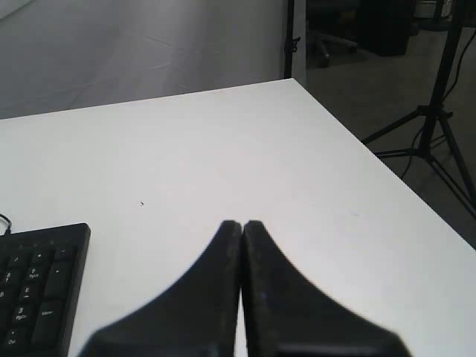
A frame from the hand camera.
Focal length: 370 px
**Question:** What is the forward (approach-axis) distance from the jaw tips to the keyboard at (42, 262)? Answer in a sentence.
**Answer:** Projected onto the approach axis, the distance from the fingertips to the keyboard at (42, 262) comes to 7.1 inches.

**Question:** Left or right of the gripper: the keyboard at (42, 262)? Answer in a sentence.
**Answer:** From the hand's current position, the keyboard at (42, 262) is to the left.

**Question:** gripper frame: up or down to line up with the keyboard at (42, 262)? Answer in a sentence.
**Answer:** For pointing at the keyboard at (42, 262), the required vertical shift in the end effector's frame is down.

